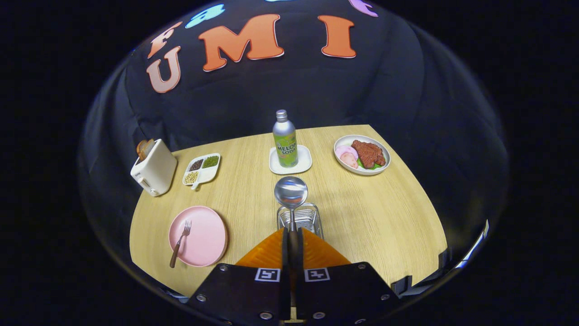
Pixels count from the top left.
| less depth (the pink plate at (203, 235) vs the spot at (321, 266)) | The spot at (321, 266). |
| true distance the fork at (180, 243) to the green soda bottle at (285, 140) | 17.7 inches. |
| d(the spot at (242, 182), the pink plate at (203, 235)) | 8.7 inches. |
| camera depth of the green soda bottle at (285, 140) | 14.8 inches. |
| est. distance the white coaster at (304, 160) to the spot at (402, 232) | 14.9 inches. |
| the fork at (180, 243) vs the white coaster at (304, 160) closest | The fork. |
